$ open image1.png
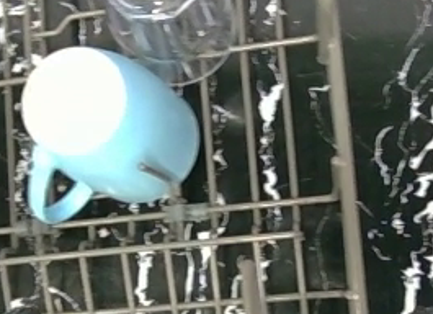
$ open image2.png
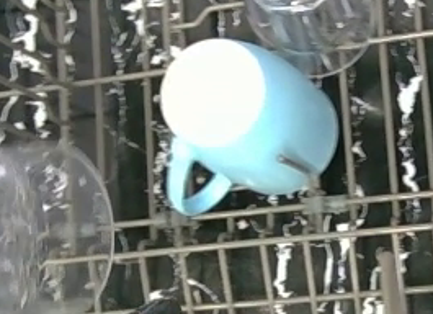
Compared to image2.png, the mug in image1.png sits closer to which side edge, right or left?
left
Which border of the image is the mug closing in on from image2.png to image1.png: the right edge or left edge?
left edge
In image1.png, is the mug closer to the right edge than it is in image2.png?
no
